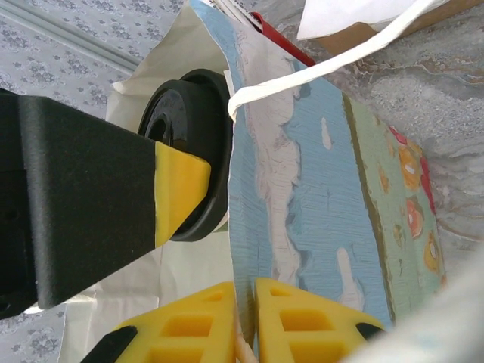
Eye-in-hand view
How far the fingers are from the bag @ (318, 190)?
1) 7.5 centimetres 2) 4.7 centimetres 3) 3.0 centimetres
1
